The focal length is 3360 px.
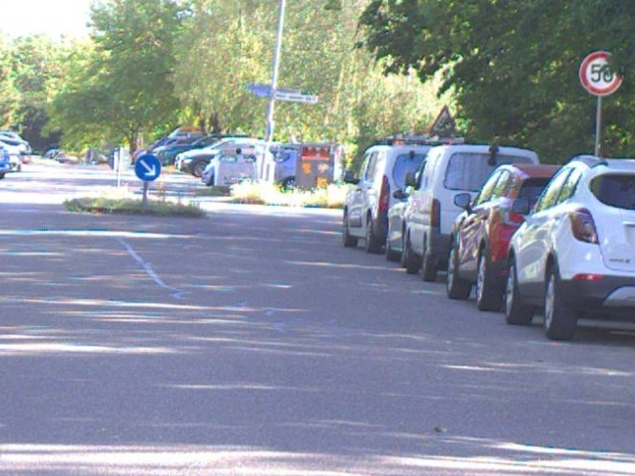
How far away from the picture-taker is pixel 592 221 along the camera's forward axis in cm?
2988

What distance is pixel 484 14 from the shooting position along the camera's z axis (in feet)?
180

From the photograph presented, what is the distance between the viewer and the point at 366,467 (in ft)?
52.8

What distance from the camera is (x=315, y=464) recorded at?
53.3 ft

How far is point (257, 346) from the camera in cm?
2558

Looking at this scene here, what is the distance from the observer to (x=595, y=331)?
29.7m

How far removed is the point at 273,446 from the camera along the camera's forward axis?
17113mm

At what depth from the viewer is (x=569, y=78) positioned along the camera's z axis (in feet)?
165
